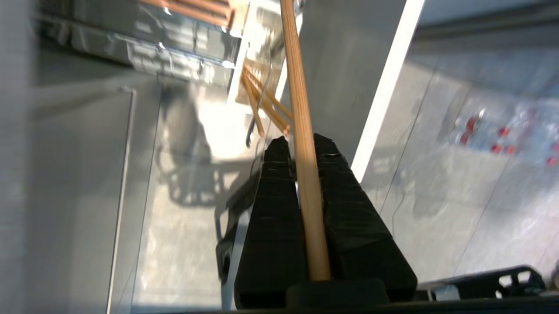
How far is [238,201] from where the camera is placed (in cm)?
106.1

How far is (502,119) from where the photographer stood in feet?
3.326

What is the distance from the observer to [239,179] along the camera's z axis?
1.069 metres

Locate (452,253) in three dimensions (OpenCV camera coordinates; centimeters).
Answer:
(90.2, 48.9, 143.3)

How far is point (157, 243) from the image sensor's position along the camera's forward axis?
1087mm

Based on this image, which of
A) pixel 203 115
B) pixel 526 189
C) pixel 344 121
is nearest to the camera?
pixel 344 121

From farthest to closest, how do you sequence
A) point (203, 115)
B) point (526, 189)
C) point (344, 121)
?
point (526, 189) → point (203, 115) → point (344, 121)

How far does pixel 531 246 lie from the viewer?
1528 millimetres

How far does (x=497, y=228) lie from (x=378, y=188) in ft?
2.525

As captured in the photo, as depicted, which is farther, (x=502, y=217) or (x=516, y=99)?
(x=502, y=217)

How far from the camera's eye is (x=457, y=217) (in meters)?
1.345

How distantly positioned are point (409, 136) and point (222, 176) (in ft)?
2.492

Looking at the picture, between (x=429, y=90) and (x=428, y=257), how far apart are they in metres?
0.853

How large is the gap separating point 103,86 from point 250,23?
0.730 ft

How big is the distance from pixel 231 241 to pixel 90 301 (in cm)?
43.7

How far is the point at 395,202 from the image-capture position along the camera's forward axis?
4.067ft

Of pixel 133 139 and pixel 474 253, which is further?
pixel 474 253

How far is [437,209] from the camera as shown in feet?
4.275

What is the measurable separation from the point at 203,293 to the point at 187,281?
95 mm

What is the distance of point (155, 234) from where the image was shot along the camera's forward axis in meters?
1.075

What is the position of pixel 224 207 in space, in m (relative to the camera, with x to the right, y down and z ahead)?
(-0.203, 0.191, 1.093)

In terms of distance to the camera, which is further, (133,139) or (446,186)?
(446,186)

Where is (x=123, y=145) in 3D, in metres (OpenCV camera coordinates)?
(-0.275, -0.023, 0.507)
